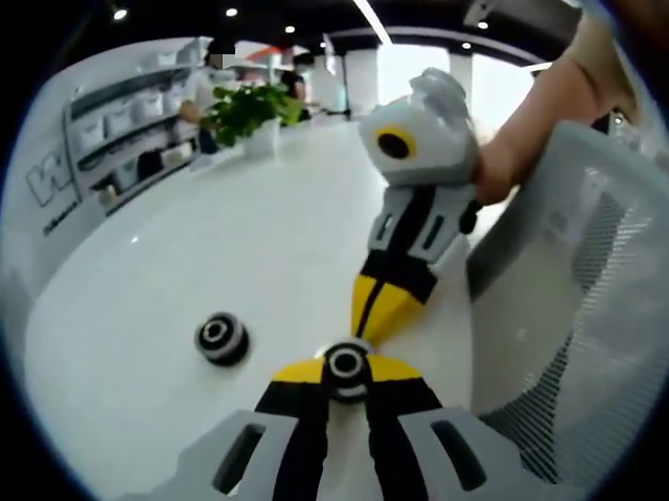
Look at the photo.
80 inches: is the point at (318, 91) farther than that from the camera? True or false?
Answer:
True.
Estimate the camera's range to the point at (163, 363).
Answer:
The point at (163, 363) sits 5.1 inches from the camera.
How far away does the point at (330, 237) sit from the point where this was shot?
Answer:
From the lens, the point at (330, 237) is about 10.1 inches away.
